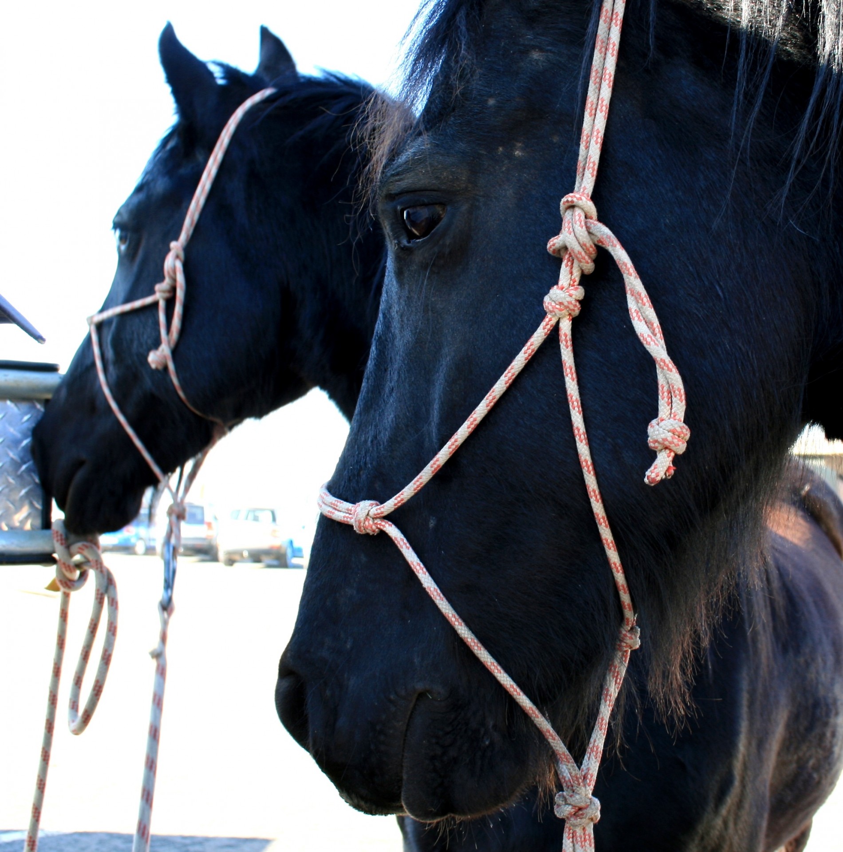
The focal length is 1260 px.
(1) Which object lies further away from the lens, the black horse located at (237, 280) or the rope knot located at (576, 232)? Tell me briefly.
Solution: Probably the black horse.
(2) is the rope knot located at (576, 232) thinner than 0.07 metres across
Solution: yes
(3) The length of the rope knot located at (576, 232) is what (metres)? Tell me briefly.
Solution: That's around 0.07 metres.
